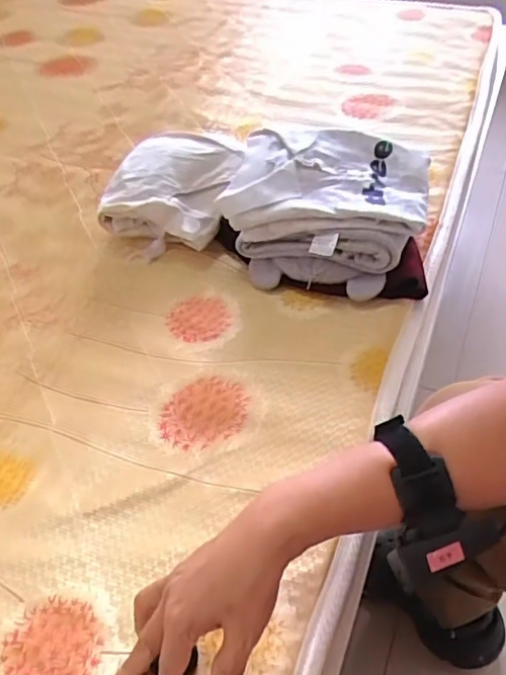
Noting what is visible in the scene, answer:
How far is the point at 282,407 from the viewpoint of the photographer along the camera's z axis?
52.9cm

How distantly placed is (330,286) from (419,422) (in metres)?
0.28

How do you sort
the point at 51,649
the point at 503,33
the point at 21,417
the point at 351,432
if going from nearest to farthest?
the point at 51,649
the point at 351,432
the point at 21,417
the point at 503,33

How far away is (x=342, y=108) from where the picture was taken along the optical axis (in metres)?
0.94

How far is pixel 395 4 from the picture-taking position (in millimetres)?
1231

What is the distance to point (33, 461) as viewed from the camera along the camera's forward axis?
516mm

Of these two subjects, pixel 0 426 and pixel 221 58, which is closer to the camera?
pixel 0 426

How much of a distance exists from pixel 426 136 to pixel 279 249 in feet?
1.23

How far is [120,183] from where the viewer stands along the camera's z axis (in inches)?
27.81

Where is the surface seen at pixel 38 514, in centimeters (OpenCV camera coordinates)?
(-18.1, 15.0, 47.7)

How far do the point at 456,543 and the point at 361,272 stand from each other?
1.098ft

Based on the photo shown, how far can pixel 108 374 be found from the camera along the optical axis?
586 mm

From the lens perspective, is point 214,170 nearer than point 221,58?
Yes

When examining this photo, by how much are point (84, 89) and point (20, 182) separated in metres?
0.29

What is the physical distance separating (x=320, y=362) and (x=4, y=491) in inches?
12.30

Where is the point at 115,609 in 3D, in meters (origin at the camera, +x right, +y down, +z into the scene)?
(-0.104, 0.206, 0.418)

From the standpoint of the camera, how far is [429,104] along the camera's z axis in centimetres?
92.0

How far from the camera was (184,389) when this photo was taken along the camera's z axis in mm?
561

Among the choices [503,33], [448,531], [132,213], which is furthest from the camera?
[503,33]

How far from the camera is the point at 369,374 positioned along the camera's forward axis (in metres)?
0.55

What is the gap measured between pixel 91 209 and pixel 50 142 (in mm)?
206

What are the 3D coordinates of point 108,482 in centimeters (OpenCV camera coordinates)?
(-12.8, 12.9, 50.0)
